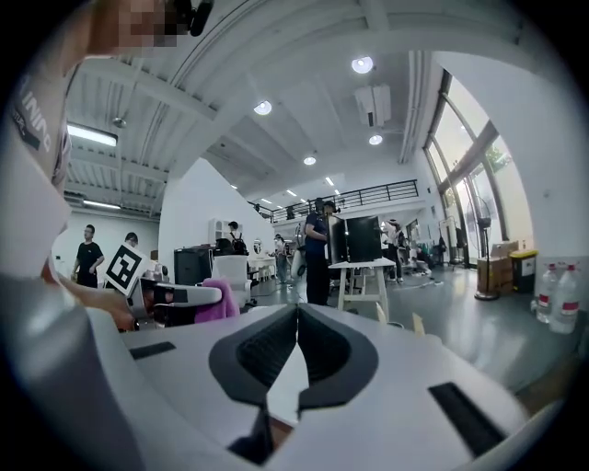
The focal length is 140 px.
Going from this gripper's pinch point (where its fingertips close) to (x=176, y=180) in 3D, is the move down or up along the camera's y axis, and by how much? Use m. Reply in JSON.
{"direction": "up", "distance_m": 1.146}

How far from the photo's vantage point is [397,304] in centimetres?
175.1

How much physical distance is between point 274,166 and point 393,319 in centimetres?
808.7

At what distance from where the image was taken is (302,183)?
24.198 ft

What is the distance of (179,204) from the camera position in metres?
2.272

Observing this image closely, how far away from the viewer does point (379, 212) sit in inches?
216.49

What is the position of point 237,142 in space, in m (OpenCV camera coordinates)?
(-2.721, -4.281, 5.175)

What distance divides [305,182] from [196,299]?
25.766 ft

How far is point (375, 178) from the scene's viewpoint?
5.663 metres

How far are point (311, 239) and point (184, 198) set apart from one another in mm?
2847

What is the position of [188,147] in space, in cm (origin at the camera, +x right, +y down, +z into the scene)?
(-164.4, -134.3, 151.6)

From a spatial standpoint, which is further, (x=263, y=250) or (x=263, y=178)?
(x=263, y=178)

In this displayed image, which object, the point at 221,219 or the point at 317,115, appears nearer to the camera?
the point at 221,219

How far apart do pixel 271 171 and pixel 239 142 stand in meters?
2.687

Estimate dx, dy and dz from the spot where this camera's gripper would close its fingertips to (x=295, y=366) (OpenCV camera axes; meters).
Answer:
(-0.004, 0.406, 0.282)

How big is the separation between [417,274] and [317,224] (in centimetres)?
369.3

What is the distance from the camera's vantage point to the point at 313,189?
769.3cm

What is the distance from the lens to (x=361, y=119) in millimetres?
3753

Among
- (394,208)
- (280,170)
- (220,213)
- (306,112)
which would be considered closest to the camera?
(220,213)

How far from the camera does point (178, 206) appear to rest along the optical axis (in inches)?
88.08

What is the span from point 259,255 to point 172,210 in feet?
9.832

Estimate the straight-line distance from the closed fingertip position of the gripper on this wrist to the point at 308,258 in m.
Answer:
1.722

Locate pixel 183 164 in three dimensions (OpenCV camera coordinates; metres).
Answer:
(-1.932, -1.238, 1.765)

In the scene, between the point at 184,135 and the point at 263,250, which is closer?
the point at 184,135

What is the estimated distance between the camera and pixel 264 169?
7.354 meters

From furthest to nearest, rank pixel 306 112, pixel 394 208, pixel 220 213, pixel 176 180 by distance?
pixel 394 208 → pixel 306 112 → pixel 220 213 → pixel 176 180

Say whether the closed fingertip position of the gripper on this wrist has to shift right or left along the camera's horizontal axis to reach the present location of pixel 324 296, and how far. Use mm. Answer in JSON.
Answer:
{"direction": "right", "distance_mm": 360}
